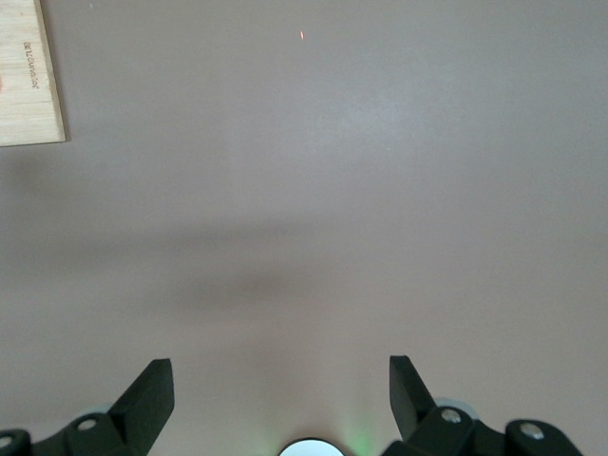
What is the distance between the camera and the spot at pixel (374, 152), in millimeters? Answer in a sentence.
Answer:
From where the picture was taken, the spot at pixel (374, 152) is about 619 millimeters away.
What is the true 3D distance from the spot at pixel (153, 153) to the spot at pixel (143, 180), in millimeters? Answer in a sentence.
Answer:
A straight line from the spot at pixel (153, 153) to the spot at pixel (143, 180) would be 49 millimeters long.
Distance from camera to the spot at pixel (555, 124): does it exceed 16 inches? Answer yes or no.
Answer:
yes
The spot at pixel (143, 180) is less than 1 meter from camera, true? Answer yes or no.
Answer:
yes
